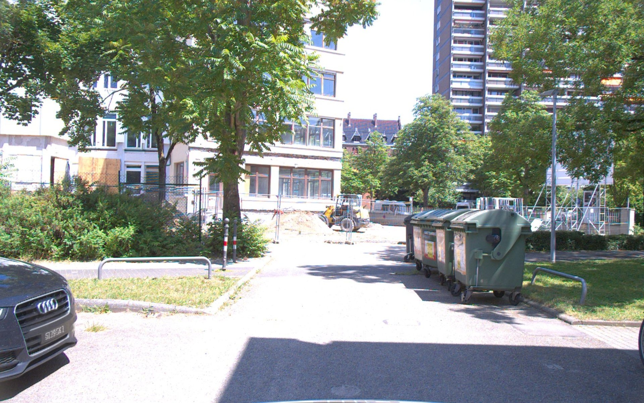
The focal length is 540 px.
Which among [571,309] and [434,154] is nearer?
[571,309]

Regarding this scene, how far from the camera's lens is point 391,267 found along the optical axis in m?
14.0

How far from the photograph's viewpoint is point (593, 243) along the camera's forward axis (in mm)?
21372

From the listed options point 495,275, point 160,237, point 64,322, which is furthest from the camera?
point 160,237

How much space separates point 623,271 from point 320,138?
35.2 m

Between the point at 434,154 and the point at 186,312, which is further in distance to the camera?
the point at 434,154

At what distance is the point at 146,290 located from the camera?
8095mm

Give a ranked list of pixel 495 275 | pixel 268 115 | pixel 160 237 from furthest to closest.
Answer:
pixel 160 237
pixel 268 115
pixel 495 275

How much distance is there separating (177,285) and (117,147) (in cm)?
4021

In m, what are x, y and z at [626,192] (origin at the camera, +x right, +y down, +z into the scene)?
(30.60, -0.57, 55.38)

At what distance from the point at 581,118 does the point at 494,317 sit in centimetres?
1386

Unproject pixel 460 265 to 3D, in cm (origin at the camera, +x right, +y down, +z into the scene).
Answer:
(228, 110, 927)

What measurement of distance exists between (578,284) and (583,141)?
358 inches

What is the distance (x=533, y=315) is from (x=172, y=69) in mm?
9878

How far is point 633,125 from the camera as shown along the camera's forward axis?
18455mm

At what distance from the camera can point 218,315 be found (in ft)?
23.4

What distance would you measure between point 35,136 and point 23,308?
4383 centimetres

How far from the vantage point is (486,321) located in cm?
708

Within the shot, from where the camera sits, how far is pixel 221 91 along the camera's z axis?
42.0 feet

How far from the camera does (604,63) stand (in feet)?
46.4

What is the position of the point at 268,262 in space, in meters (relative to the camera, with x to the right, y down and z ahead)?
(-1.55, 1.59, 14.17)

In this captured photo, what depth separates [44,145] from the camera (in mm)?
42444

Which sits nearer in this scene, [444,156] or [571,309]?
[571,309]
